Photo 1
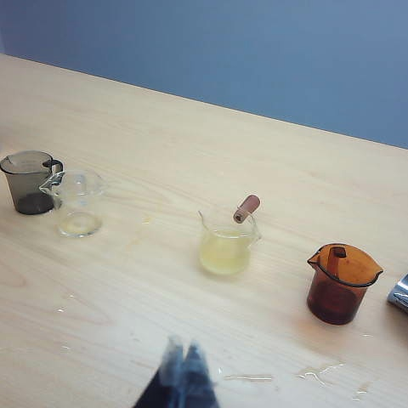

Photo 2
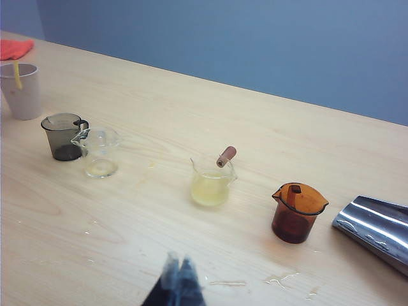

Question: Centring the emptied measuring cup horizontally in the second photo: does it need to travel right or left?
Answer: Left.

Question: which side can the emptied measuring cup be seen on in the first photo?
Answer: Right.

